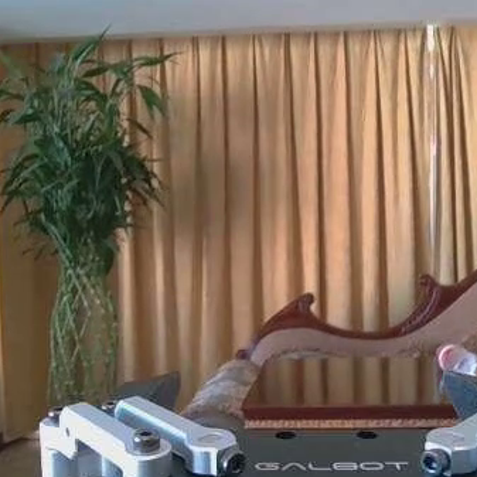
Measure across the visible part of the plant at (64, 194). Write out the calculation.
Physical size ≈ 156.0 cm
Edge pixels: (49, 400), (76, 46)
Size in pixels = sqrt((76 - 49)^2 + (400 - 46)^2) = 355 px
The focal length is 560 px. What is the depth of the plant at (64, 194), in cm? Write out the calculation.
Distance from the camera = focal length * physical size / size in pixels = 560 * 156.0 / 355 = 246.1 cm
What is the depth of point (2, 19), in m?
2.745
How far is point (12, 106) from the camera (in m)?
3.026
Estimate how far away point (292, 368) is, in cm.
134.6
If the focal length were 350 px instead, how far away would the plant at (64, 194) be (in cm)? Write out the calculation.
Distance from the camera = focal length * physical size / size in pixels = 350 * 156.0 / 355 = 153.8 cm
